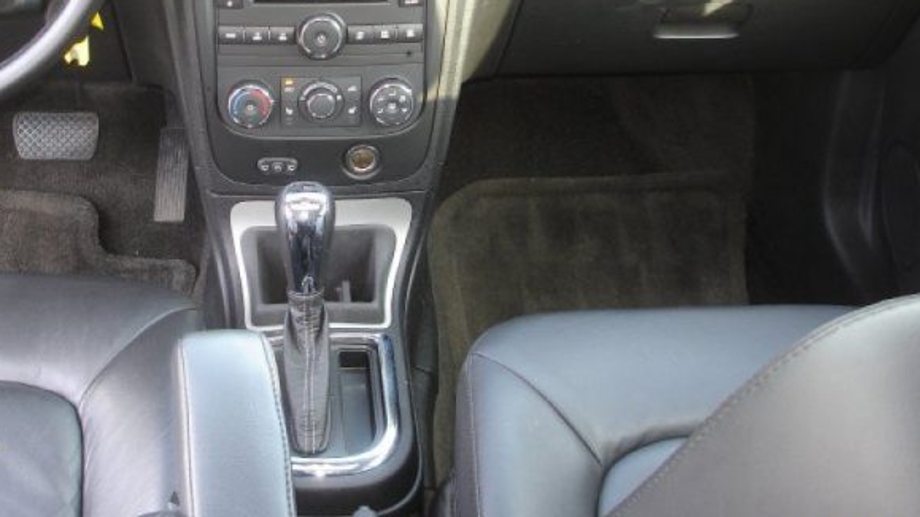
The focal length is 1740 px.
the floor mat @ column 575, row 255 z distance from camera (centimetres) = 213
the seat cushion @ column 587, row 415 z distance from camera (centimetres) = 147
